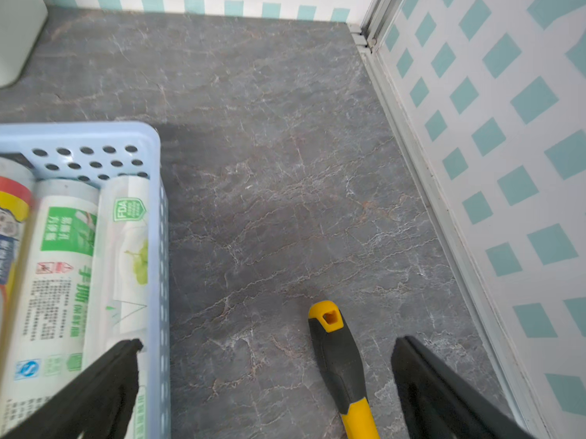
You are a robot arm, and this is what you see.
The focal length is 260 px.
Is the basket at column 91, row 152 located on the left relative to the gripper in this image? Write 1 for yes and 0 for no.
1
what's the side-to-side gap from the fingers to the screwdriver at column 335, row 348
52 millimeters right.
which way in the cam pic up or down so the jaws face the basket at column 91, row 152
Up.
